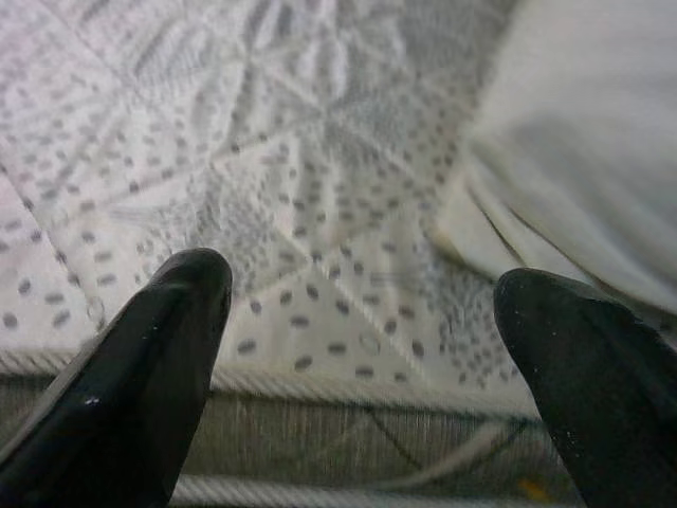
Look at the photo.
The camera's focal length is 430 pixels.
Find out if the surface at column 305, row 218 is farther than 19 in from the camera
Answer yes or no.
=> no
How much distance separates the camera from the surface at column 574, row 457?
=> 2.9 in
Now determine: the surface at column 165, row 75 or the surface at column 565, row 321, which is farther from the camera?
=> the surface at column 165, row 75
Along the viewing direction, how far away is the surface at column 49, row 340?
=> 7.6 in
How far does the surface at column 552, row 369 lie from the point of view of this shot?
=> 3.1 in
